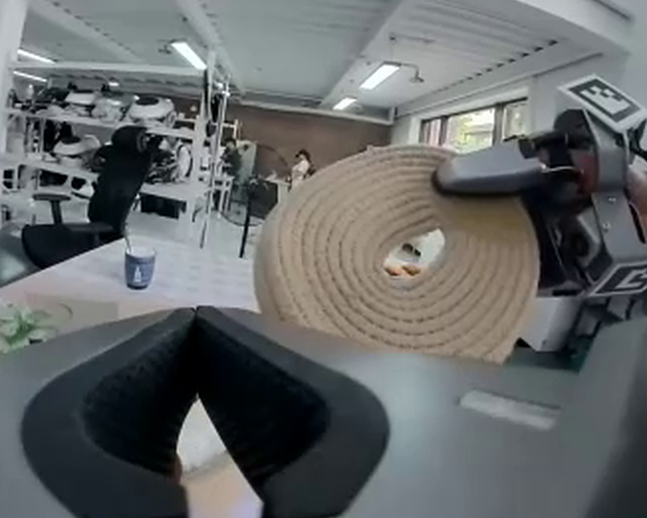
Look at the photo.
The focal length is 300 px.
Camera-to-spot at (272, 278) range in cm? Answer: 17.7
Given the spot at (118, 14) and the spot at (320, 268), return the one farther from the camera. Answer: spot at (118, 14)
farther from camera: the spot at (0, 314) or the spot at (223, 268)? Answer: spot at (223, 268)
